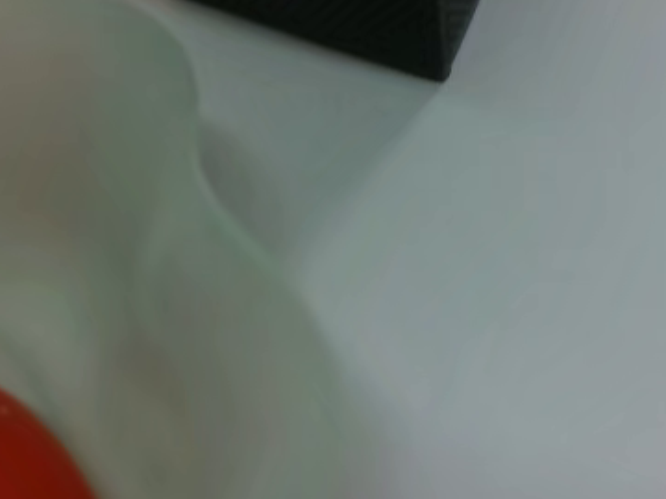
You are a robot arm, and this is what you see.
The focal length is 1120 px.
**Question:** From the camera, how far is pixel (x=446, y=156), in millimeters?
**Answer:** Roughly 248 millimetres.

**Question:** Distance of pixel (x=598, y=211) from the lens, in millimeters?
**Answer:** Roughly 239 millimetres.

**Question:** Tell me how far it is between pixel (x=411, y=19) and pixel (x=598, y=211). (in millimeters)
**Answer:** Roughly 57 millimetres.

